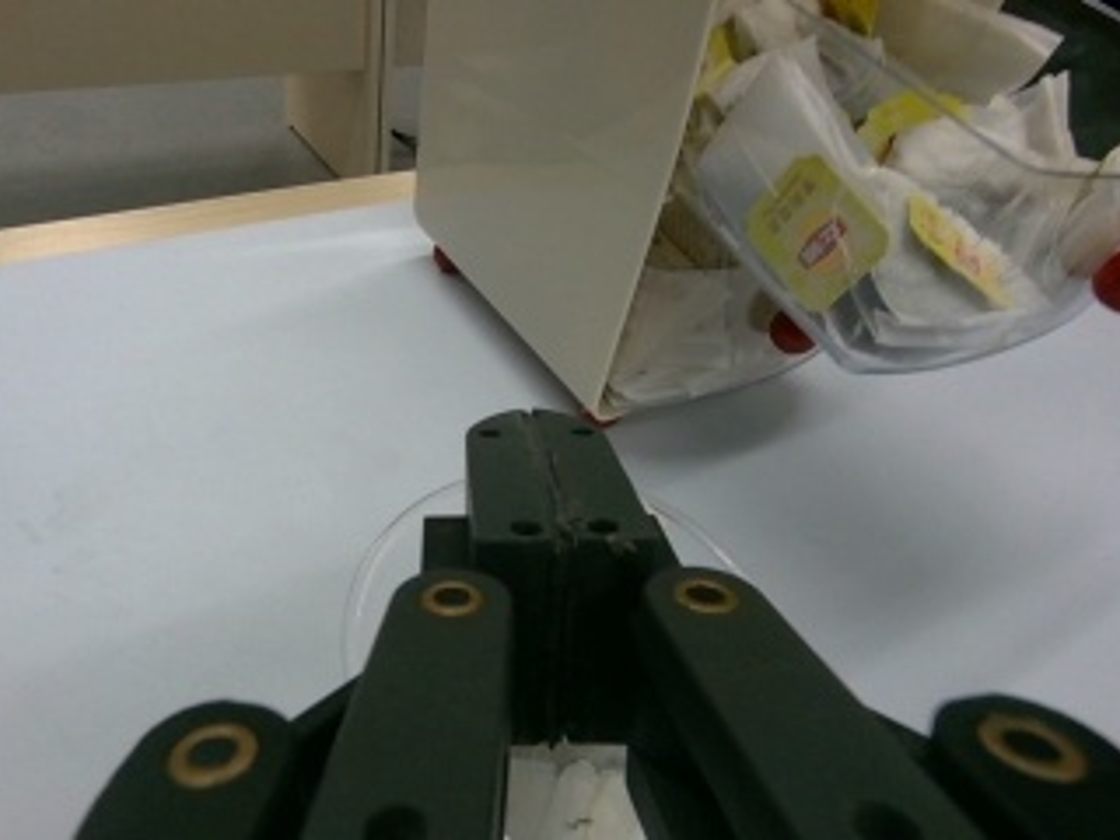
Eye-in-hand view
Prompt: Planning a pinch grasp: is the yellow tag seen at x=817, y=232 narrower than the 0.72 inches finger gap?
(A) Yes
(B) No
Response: (B)

